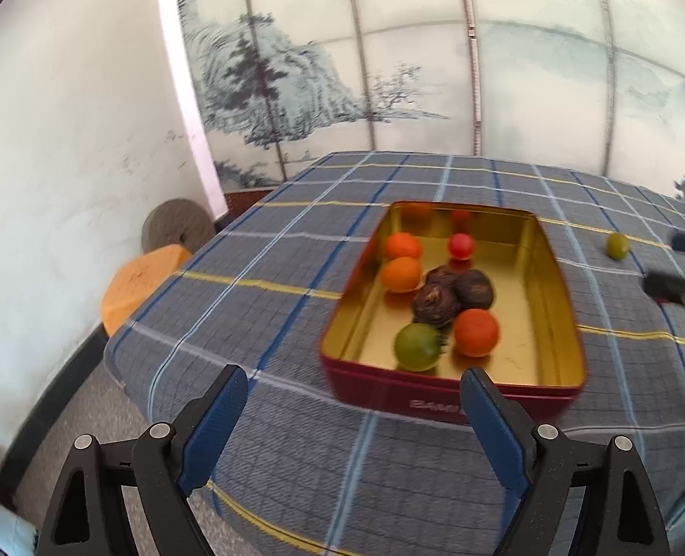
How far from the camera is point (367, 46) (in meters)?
0.949

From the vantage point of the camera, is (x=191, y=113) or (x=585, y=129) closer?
(x=585, y=129)

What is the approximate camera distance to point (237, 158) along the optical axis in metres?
1.530

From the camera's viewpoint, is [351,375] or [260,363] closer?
[351,375]

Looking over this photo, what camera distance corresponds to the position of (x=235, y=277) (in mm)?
362

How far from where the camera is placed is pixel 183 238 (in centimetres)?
149.5

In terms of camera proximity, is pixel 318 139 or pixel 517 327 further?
pixel 318 139

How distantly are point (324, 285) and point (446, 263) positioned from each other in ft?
0.449

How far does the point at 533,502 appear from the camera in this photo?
0.130ft

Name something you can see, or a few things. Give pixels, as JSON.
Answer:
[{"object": "white wall", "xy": [67, 160]}, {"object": "tin", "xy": [454, 389]}, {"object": "green fruit", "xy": [617, 246]}]

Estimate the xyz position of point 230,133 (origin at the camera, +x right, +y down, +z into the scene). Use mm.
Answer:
(-621, -795, 1436)

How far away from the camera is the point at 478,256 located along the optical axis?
0.321 m

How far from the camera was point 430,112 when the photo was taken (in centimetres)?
95.6

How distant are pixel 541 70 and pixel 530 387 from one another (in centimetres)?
102.5

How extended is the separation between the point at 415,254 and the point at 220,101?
1.556 m

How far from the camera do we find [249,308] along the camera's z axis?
0.310 metres

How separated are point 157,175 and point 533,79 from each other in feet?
5.826

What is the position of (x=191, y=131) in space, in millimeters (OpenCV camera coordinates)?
(-902, -878, 1478)
